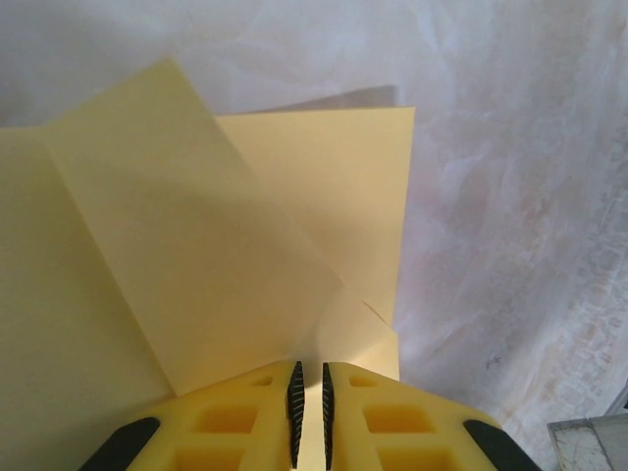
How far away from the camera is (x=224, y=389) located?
7.5cm

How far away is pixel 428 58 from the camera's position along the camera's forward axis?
0.093 m

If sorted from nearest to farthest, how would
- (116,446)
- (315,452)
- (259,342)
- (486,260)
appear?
(116,446)
(259,342)
(315,452)
(486,260)

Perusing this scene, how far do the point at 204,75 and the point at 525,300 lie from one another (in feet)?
0.578

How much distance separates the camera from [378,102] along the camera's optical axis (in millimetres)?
86

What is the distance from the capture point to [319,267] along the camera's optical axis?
88 mm

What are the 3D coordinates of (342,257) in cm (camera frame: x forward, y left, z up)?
(9.3, -0.8, -0.4)

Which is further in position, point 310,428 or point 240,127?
point 310,428

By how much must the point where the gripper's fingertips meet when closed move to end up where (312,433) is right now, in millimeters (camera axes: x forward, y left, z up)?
(10, -1, -18)

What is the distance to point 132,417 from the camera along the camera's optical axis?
6.5 centimetres

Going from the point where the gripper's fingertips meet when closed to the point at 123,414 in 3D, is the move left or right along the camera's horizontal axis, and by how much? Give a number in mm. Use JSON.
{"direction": "left", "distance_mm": 34}

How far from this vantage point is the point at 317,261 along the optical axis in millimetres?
87

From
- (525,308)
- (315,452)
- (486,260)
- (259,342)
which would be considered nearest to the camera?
(259,342)

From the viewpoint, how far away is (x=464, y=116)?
4.29 inches

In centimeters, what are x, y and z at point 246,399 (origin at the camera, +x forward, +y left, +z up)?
(7.1, 1.1, -3.0)

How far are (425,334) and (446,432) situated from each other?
0.070 metres

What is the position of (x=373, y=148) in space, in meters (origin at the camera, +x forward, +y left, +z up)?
(0.088, -0.015, 0.021)

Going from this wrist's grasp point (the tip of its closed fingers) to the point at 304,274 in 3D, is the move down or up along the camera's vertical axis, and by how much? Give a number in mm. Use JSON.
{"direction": "up", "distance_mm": 26}

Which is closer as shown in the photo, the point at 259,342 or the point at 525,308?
the point at 259,342

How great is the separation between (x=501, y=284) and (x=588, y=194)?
0.086 m

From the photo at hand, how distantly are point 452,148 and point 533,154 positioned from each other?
55 millimetres

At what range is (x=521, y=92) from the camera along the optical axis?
0.411ft

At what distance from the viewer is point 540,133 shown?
0.143 meters

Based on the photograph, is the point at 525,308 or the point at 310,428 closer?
the point at 310,428

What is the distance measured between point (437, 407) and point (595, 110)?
171 mm

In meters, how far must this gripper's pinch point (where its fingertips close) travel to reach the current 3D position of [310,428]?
0.018

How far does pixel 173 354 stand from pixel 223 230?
0.081 ft
